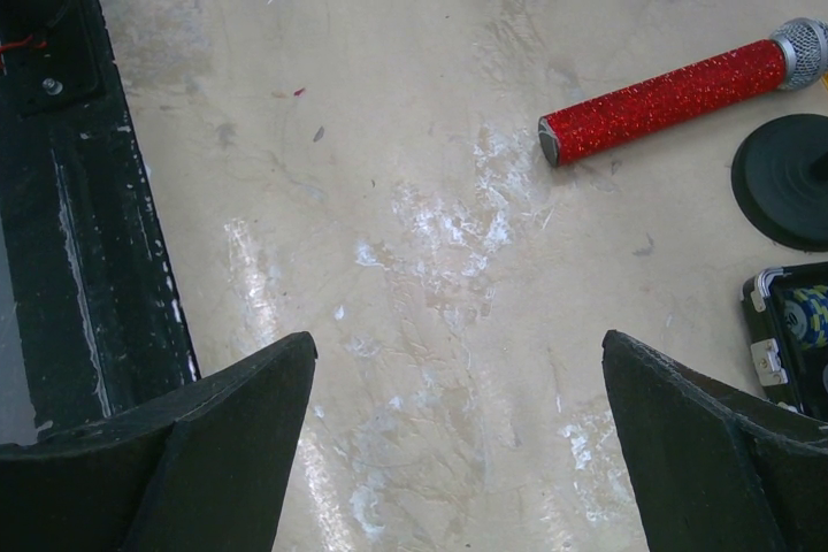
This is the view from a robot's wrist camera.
Gripper needs to go left or right to reach the glittery red microphone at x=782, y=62?
The answer is right.
How much approach distance remains between the fingertips and the glittery red microphone?
Around 28.6 cm forward.
